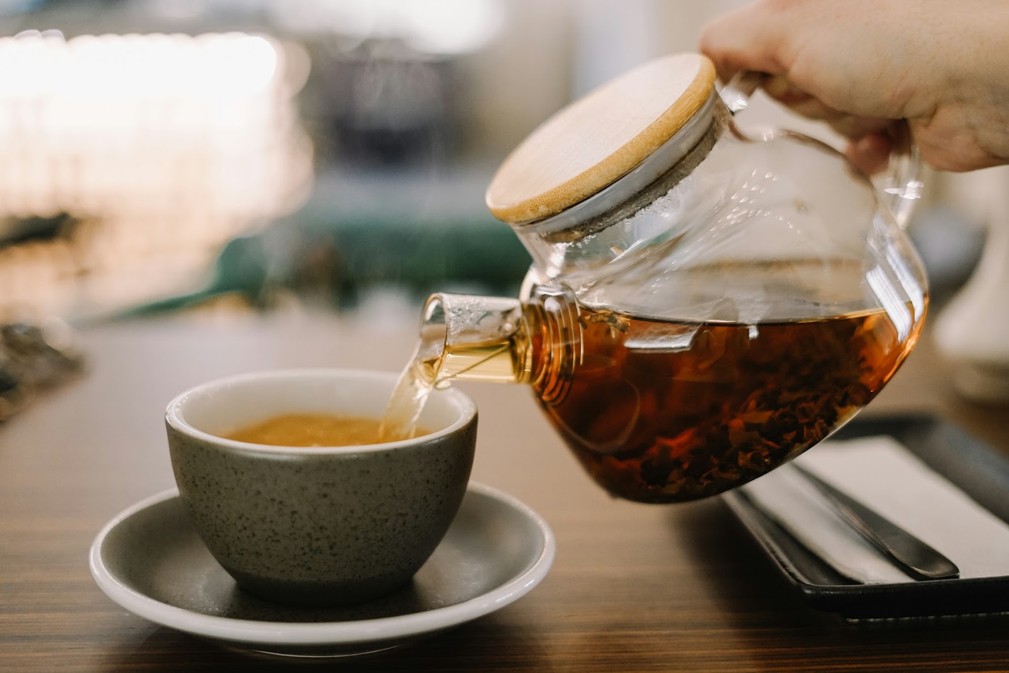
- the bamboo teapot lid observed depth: 43.9 centimetres.
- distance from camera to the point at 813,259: 45.1 centimetres.
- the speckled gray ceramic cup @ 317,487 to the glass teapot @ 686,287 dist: 13.3 centimetres.
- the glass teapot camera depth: 43.9 centimetres.
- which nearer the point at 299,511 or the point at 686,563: The point at 299,511.
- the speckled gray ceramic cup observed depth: 39.8 centimetres.
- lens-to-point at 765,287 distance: 43.8 centimetres.
